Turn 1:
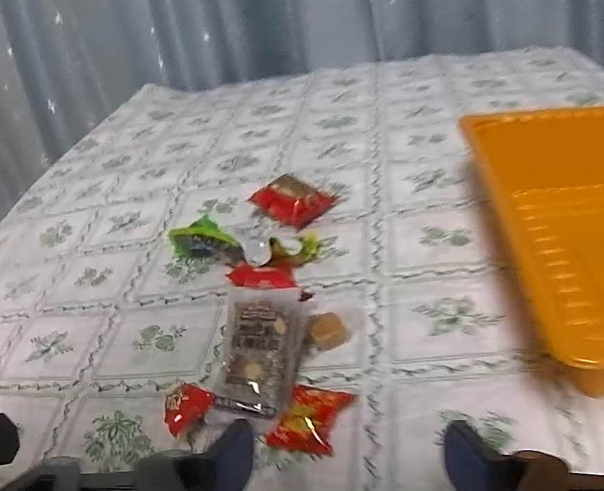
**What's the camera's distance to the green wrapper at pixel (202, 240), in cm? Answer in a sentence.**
In this image, the depth of the green wrapper at pixel (202, 240) is roughly 40.6 cm.

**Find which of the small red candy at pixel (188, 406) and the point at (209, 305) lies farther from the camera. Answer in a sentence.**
Between the point at (209, 305) and the small red candy at pixel (188, 406), the one that lies farther from the camera is the point at (209, 305).

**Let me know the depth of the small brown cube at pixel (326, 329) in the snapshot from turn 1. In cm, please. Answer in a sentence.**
The depth of the small brown cube at pixel (326, 329) in the snapshot from turn 1 is 31.0 cm.

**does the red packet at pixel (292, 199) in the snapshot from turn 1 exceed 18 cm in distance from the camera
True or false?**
True.

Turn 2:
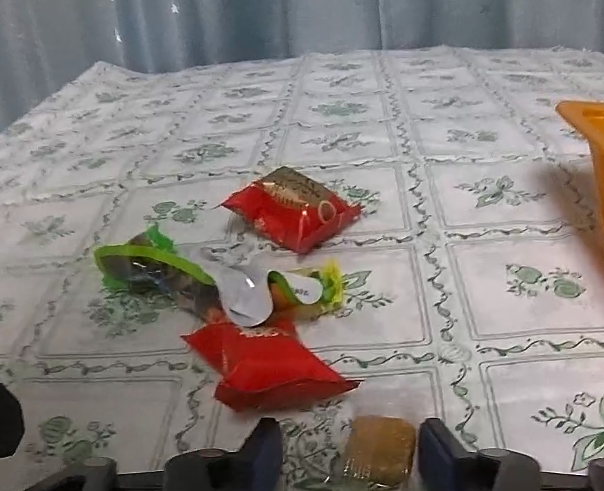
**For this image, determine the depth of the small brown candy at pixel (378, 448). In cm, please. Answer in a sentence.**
The small brown candy at pixel (378, 448) has a depth from the camera of 15.7 cm.

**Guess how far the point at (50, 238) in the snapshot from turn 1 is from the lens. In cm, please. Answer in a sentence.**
In camera coordinates, the point at (50, 238) in the snapshot from turn 1 has a depth of 53.5 cm.

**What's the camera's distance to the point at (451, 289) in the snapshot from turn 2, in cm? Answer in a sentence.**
The picture puts the point at (451, 289) in the snapshot from turn 2 at a depth of 23.0 cm.

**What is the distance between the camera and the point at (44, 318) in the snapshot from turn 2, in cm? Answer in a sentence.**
By my estimate, the point at (44, 318) in the snapshot from turn 2 is 25.2 cm from the camera.

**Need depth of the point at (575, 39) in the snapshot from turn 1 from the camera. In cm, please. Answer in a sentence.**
The point at (575, 39) in the snapshot from turn 1 has a depth from the camera of 78.3 cm.

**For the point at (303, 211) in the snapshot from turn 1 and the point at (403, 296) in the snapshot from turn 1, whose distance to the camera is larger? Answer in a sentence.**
Of the point at (303, 211) in the snapshot from turn 1 and the point at (403, 296) in the snapshot from turn 1, the one with the larger depth is the point at (303, 211) in the snapshot from turn 1.

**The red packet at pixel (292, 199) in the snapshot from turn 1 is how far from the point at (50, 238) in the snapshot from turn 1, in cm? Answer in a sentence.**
A straight line from the point at (50, 238) in the snapshot from turn 1 to the red packet at pixel (292, 199) in the snapshot from turn 1 would be 29.7 cm long.

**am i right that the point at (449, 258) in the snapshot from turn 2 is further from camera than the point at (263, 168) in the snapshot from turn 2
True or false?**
False.

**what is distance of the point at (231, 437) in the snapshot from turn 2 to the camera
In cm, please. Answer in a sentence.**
From where the picture was taken, the point at (231, 437) in the snapshot from turn 2 is about 17.5 cm away.

